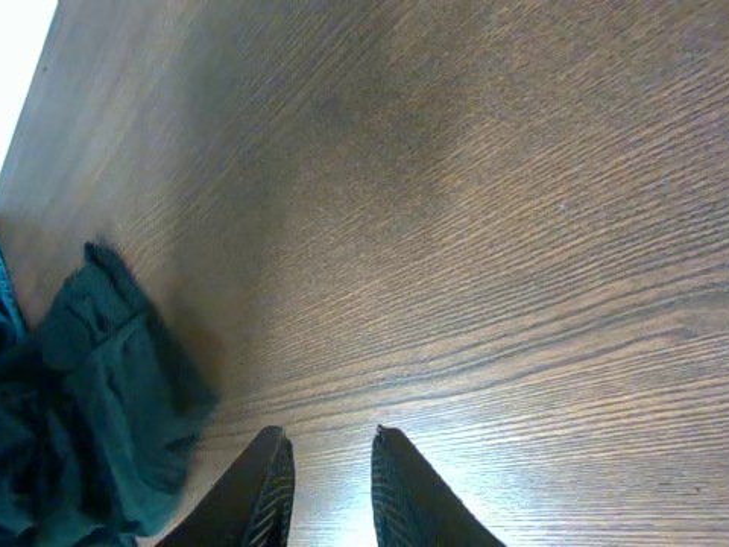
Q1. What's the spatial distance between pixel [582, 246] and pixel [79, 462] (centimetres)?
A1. 48.8 centimetres

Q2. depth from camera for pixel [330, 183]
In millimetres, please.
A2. 272 millimetres

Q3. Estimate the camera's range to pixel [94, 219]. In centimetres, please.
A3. 46.1 centimetres

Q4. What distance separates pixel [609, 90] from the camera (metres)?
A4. 0.183 metres

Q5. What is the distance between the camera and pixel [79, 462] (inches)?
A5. 18.1 inches

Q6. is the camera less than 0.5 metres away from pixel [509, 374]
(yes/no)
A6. yes

